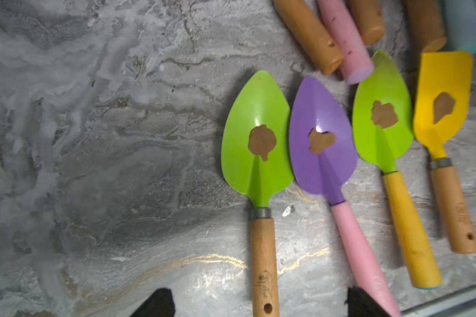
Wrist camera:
Which horizontal direction in the frame should the gripper slide to line up with the lime-green hand trowel seen at (382, 114)? -> Right
To bring the lime-green hand trowel seen at (382, 114) over to the green-bladed hand trowel seen at (257, 171), does the robot need to move it down or up in the image? -> Down
In this image, should the gripper shift left or right to widen the gap between itself and the purple trowel seen at (323, 151)? -> Left
Taking the lime-green hand trowel seen at (382, 114) as the fixed target, in which direction, right or left, must the green-bladed hand trowel seen at (257, 171) travel within the frame? -> Right
